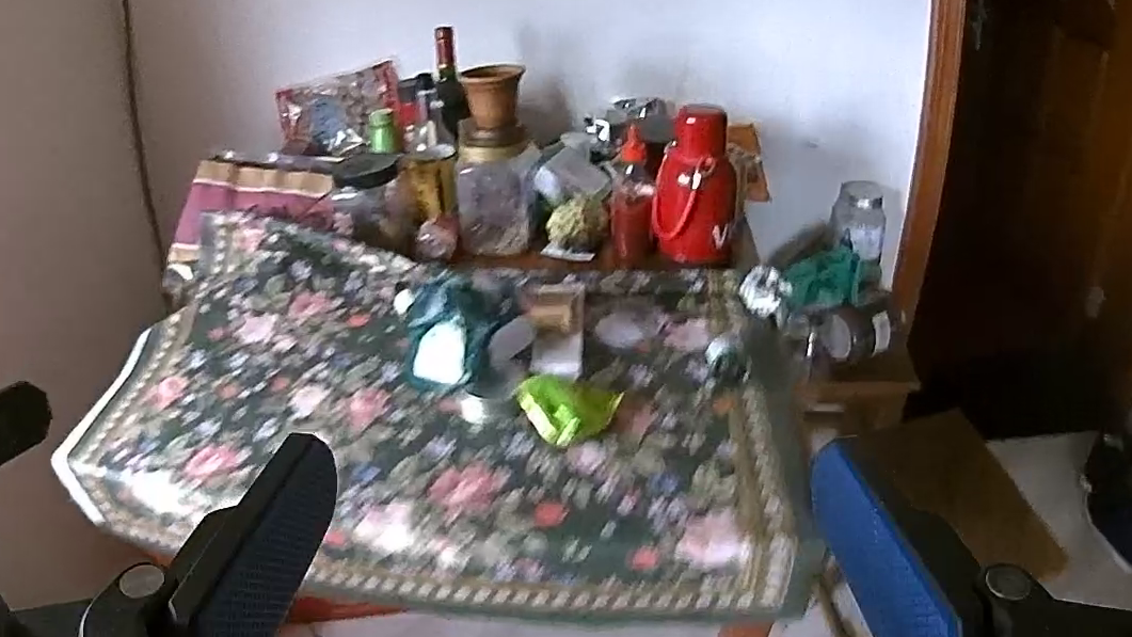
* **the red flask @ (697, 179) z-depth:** 744 millimetres.
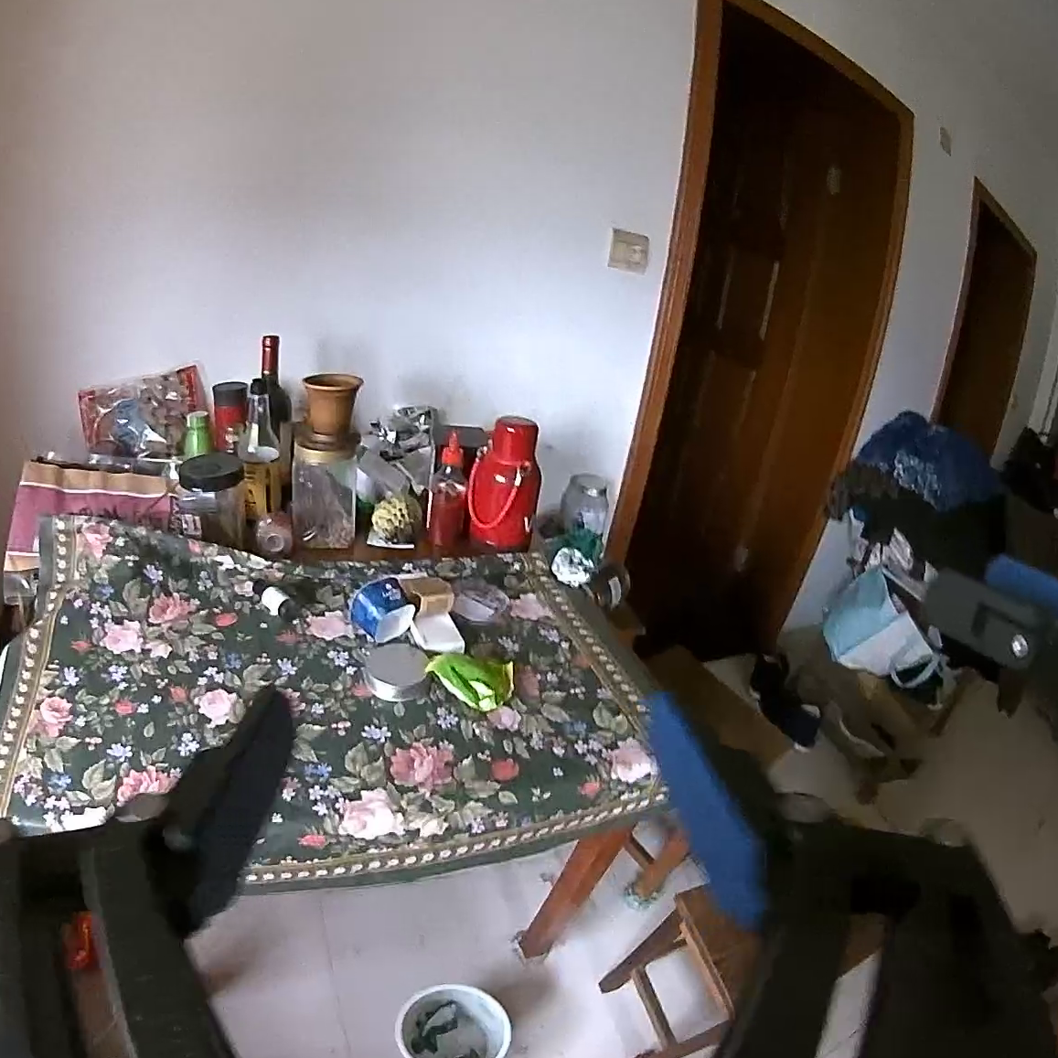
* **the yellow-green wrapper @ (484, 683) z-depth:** 569 millimetres.
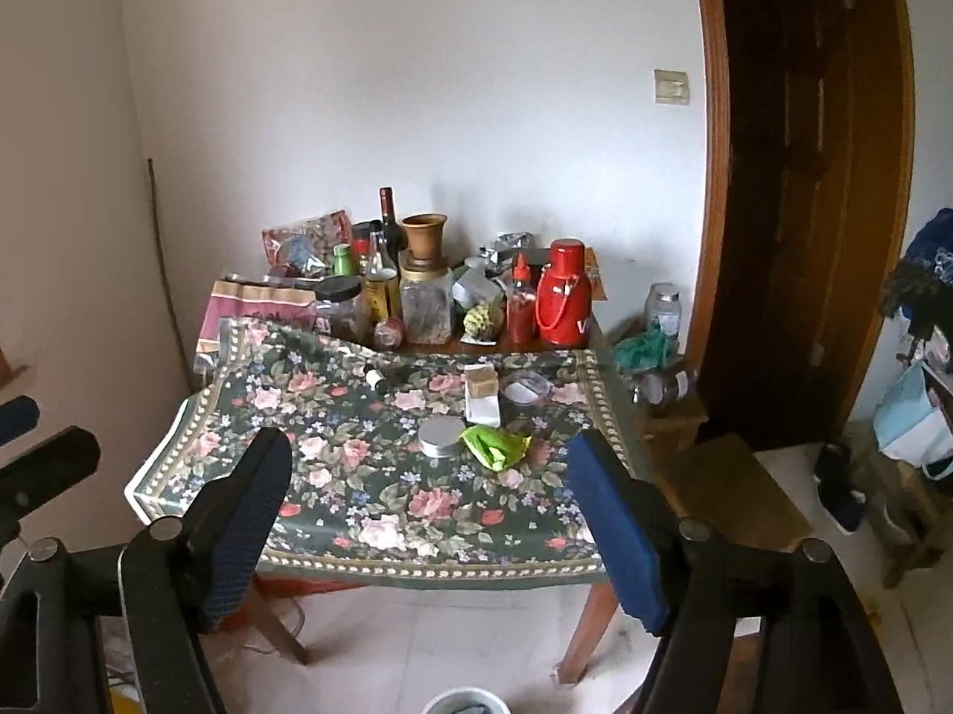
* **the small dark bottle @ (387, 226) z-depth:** 937 millimetres.
